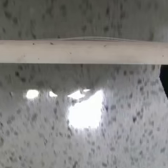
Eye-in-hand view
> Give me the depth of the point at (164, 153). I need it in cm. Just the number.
18.0
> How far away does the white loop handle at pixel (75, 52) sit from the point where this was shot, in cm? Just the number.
10.7
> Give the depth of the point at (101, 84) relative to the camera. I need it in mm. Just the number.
156
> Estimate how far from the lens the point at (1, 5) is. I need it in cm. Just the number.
13.2
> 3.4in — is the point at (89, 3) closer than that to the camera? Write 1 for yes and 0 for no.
0
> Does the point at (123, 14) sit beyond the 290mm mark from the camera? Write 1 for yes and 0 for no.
0
